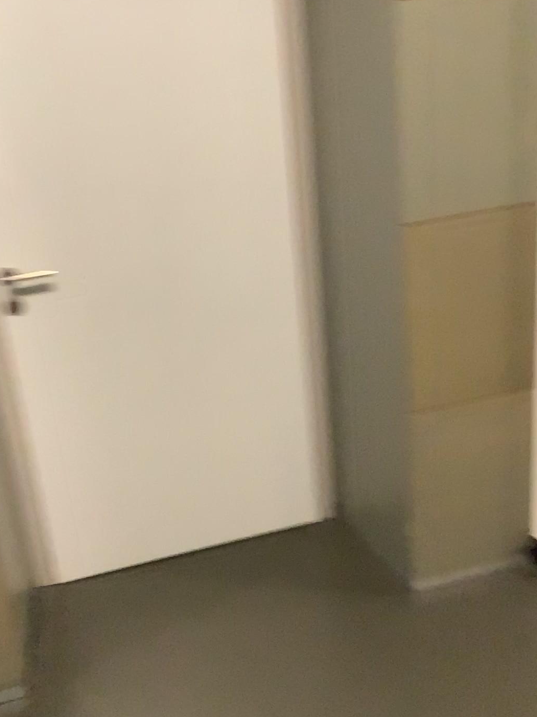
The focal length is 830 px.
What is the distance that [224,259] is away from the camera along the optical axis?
8.09ft

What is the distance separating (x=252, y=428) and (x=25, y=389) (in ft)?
2.39

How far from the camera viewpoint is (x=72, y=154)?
2247 mm

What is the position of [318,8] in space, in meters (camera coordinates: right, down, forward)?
(0.14, -0.95, 2.26)

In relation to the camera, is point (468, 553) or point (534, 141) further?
point (468, 553)

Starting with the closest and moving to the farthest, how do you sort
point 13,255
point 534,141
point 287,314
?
point 534,141, point 13,255, point 287,314

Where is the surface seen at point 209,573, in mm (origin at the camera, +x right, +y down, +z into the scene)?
(-186, 675, 2611)

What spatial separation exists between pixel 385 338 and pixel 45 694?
1.29 metres

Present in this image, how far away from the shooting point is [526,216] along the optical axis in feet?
6.83

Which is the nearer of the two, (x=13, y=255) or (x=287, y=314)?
(x=13, y=255)

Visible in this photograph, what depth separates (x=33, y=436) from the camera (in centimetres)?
248

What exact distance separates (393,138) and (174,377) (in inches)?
37.8

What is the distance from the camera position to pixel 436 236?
2.12 metres

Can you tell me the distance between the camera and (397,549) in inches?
96.9

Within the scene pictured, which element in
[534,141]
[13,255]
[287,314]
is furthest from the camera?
[287,314]

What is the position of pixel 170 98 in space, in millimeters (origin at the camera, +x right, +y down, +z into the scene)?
(-271, -715, 2282)

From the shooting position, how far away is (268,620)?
7.77 ft

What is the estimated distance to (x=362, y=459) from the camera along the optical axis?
2.51 metres

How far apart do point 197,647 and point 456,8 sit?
5.74 ft

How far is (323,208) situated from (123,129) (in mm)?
619

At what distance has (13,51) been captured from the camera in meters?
2.12

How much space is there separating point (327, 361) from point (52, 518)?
0.99 meters

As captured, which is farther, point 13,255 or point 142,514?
point 142,514
